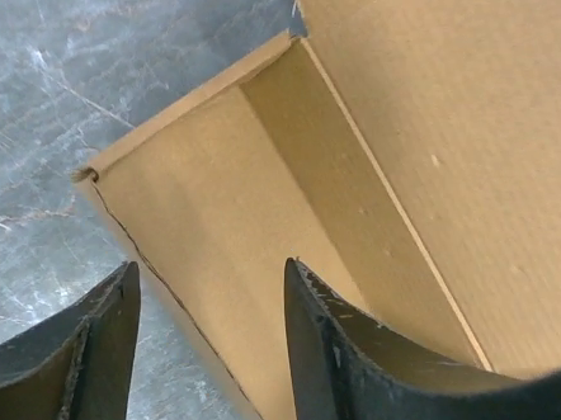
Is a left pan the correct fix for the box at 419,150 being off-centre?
no
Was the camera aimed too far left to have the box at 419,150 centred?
yes
